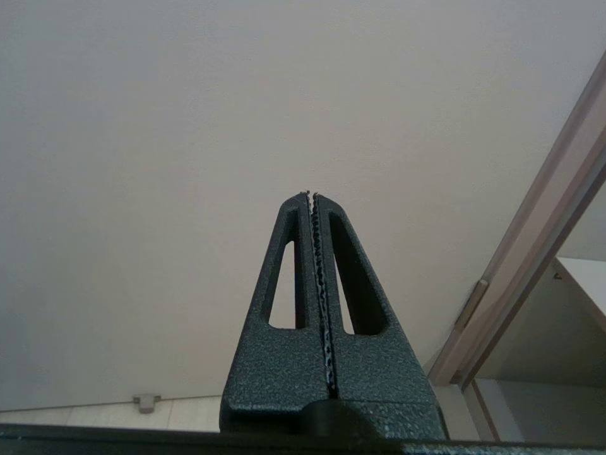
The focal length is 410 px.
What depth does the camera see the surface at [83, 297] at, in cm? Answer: About 64.7cm from the camera.
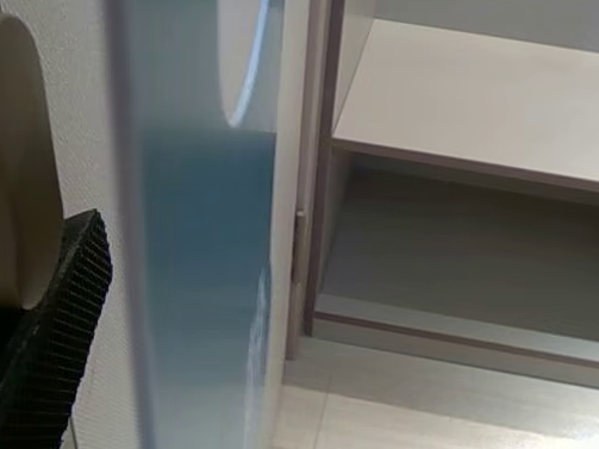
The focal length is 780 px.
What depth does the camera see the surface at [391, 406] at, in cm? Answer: About 124.5cm from the camera.
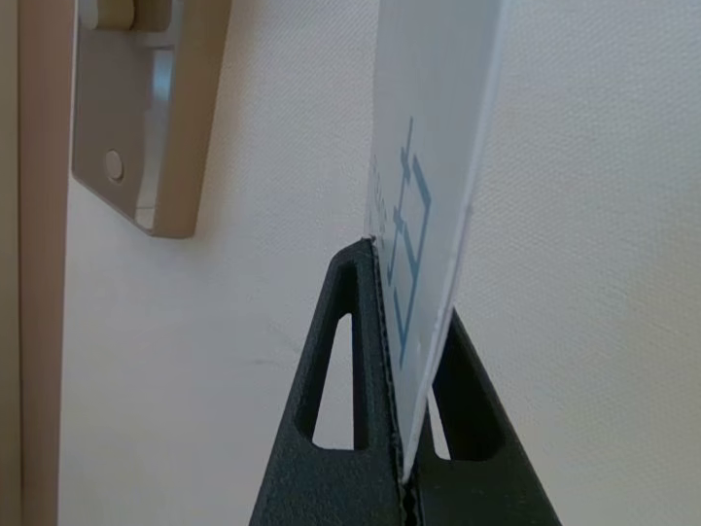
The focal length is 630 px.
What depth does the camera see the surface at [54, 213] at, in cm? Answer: About 60.7cm from the camera.
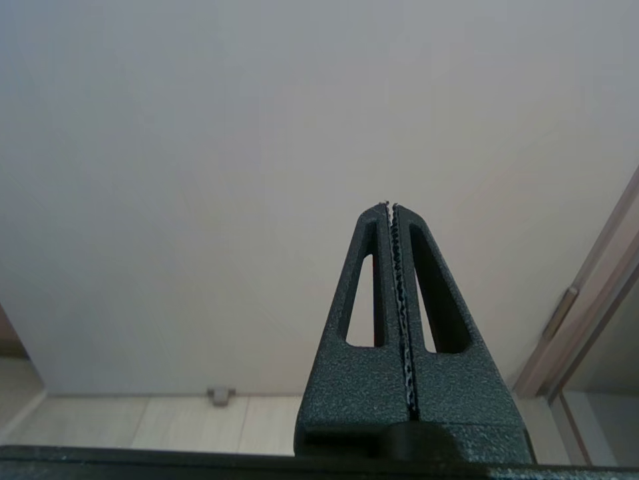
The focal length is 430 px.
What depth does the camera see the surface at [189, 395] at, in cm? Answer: About 85.4cm from the camera.
